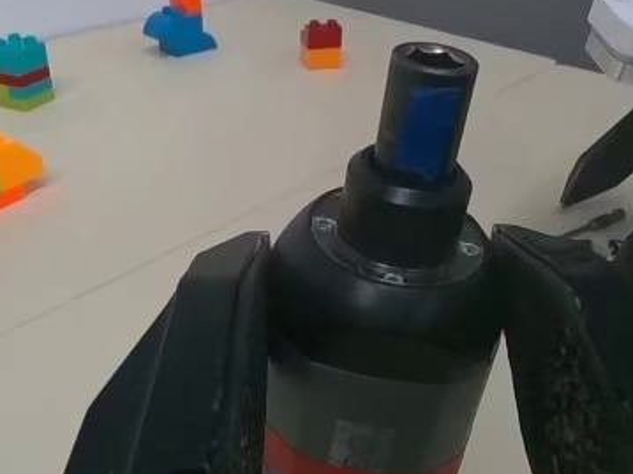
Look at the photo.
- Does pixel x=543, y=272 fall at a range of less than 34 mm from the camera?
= no
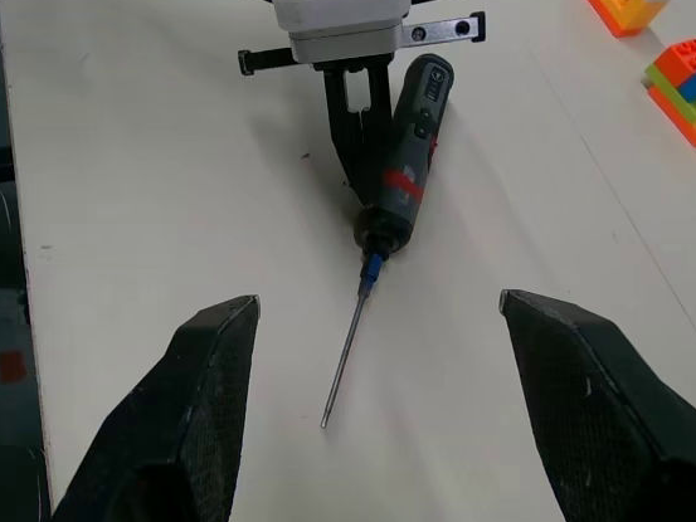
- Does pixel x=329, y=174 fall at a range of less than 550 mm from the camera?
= yes
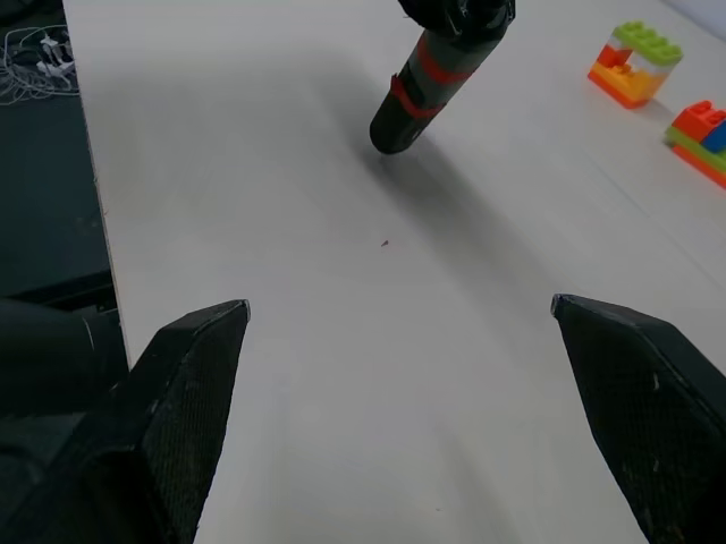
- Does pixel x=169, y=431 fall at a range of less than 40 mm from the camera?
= no
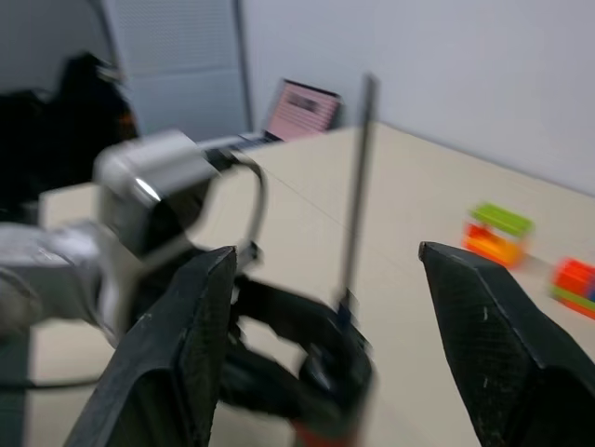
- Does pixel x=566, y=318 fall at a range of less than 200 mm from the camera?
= no
